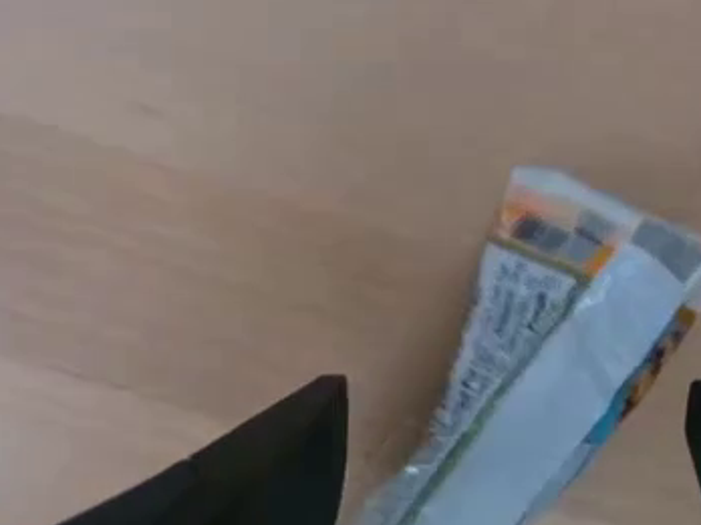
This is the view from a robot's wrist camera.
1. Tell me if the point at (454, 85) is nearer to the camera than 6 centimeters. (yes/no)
No
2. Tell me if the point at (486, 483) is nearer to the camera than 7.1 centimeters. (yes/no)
No
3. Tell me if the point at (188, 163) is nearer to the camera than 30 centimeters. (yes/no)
Yes
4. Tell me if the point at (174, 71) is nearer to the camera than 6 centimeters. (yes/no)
No
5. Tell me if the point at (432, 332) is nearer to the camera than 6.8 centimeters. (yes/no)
No
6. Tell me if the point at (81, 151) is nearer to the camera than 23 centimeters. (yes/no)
Yes
